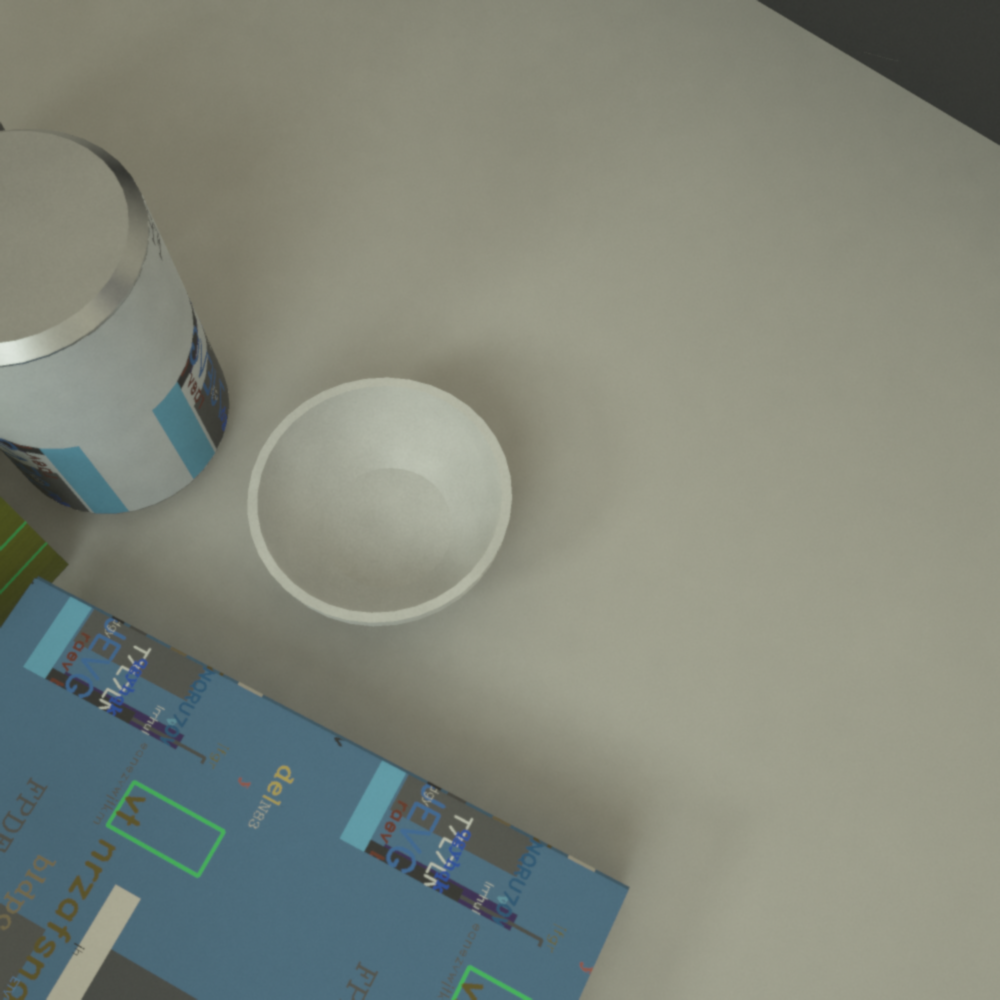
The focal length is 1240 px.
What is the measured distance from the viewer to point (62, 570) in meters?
0.402

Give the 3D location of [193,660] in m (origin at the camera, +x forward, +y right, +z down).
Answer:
(0.359, -0.089, 0.047)

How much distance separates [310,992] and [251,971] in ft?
0.055

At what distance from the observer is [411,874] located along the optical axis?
0.335 meters

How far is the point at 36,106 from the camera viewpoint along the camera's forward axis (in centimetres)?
47.5

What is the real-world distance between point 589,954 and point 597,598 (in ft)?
0.374

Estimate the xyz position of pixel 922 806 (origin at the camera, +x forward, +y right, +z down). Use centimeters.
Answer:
(37.3, 12.7, 9.2)

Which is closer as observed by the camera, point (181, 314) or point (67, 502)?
point (181, 314)

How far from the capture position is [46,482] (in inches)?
15.26

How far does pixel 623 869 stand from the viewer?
1.203 ft

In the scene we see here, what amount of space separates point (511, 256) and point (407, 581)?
0.130 metres

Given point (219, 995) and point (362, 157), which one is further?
point (362, 157)

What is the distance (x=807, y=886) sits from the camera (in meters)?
0.364

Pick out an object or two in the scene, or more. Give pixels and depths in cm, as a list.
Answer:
- can [97, 335]: 31.9 cm

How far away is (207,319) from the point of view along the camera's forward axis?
0.439 meters

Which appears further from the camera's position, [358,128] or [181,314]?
[358,128]

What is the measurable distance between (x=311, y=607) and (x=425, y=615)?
0.034 m

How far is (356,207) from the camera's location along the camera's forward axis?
0.456 meters
